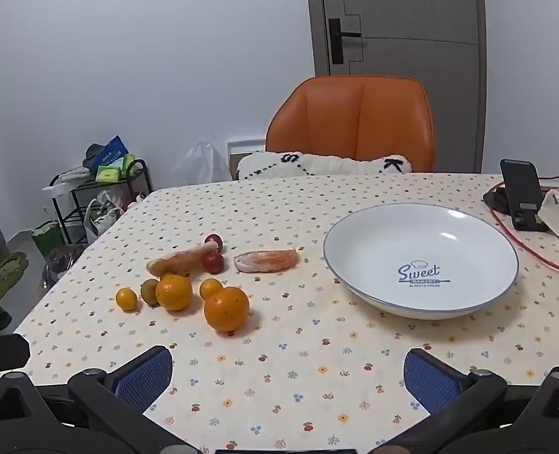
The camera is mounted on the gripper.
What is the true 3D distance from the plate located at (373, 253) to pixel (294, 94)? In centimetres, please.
73 cm
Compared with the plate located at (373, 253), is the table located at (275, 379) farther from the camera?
no
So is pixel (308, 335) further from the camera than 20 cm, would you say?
yes
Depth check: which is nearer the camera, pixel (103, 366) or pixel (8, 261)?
pixel (103, 366)
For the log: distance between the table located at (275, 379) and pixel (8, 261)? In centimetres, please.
274 cm
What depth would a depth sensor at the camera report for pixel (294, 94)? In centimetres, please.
100 cm
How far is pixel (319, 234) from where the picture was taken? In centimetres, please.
47 cm
